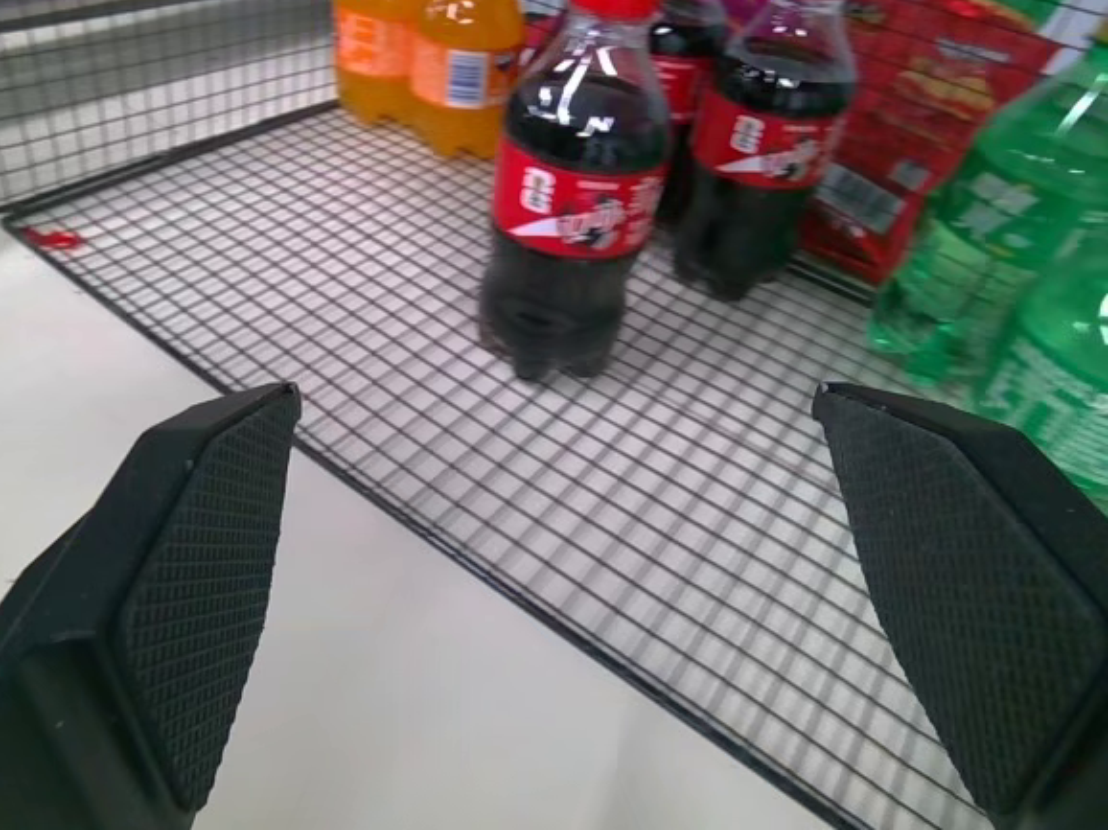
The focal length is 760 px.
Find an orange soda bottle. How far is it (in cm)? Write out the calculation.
Pixel: (470, 23)
Endpoints: (416, 27), (523, 35)
Span in the image = sqrt((523 - 416)**2 + (35 - 27)**2) = 107 px
Actual span ~ 6.0 cm
Depth = focal length * actual span / span in the image = 760 * 6.0 / 107 = 42.6 cm
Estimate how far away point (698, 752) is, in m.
0.211
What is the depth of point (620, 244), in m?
0.280
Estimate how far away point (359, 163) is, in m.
0.445
